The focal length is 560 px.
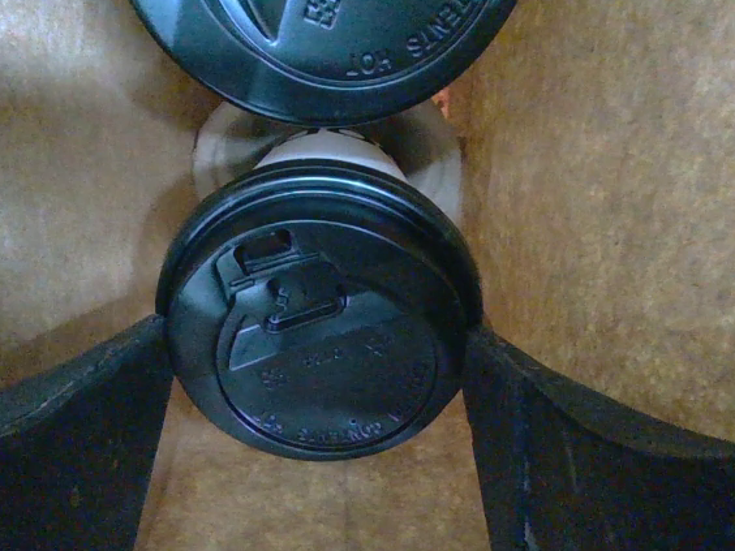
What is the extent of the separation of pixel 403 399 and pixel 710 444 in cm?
8.3

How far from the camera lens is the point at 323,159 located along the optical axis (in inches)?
5.27

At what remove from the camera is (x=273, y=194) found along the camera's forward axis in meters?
0.130

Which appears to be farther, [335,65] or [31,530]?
[335,65]

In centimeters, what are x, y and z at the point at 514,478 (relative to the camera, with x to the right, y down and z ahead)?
(2.6, 3.7, 10.3)

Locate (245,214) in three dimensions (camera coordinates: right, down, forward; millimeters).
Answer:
(-28, -14, 129)

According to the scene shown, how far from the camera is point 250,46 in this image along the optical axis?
13.3 centimetres

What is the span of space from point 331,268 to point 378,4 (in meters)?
0.063

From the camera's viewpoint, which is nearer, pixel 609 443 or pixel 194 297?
pixel 609 443

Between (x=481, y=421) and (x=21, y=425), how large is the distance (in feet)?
0.293

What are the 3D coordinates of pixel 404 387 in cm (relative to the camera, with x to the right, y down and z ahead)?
(0.9, 2.8, 14.3)

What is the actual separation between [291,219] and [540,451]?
0.069m

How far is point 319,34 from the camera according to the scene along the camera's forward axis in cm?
13.3

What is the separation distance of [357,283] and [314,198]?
0.073 ft

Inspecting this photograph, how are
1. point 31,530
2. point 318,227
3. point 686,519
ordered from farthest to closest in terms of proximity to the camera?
point 318,227 > point 31,530 > point 686,519

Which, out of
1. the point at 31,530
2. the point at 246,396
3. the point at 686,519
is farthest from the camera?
the point at 246,396

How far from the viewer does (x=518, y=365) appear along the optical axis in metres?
0.109

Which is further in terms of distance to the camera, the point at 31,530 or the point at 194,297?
the point at 194,297

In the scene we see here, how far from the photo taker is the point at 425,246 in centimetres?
13.2

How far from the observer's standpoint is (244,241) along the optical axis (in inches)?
4.92

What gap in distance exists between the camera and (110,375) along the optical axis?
0.345ft

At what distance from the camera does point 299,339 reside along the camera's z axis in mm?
137
